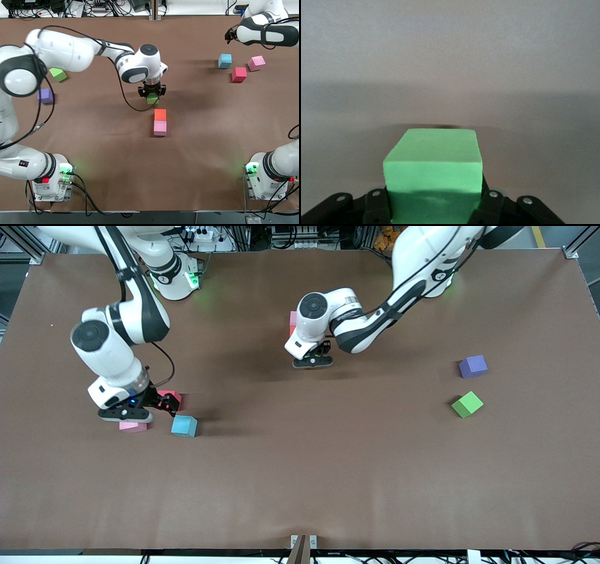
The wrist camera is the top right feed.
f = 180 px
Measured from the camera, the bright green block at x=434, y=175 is 4.2 inches away.
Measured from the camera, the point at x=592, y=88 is 7.3 inches away.
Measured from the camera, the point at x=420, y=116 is 7.5 inches away.
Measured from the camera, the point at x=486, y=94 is 7.3 inches away.
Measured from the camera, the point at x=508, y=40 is 6.7 inches away.
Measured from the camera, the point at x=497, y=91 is 7.2 inches away.
